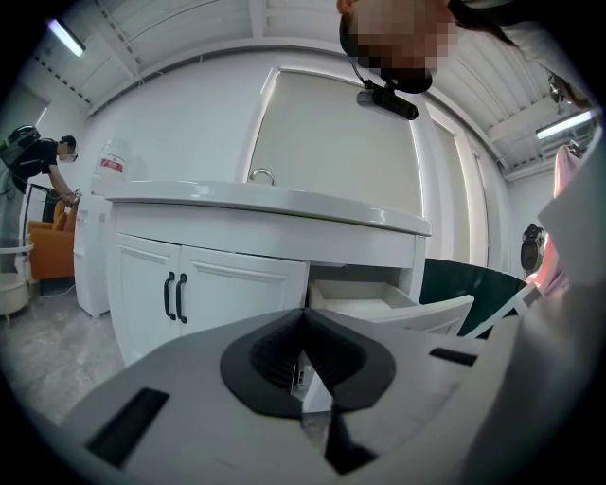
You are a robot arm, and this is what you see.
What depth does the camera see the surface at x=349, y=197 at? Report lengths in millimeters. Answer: 996 mm
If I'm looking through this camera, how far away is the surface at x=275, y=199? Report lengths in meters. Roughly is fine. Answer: 0.27 m
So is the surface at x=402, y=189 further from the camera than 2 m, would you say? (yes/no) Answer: no
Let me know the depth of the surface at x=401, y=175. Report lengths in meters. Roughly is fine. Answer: 1.06 m
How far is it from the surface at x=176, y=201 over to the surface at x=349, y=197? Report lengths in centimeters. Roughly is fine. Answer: 100 cm
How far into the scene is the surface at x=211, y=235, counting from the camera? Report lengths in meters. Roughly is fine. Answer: 0.28 m
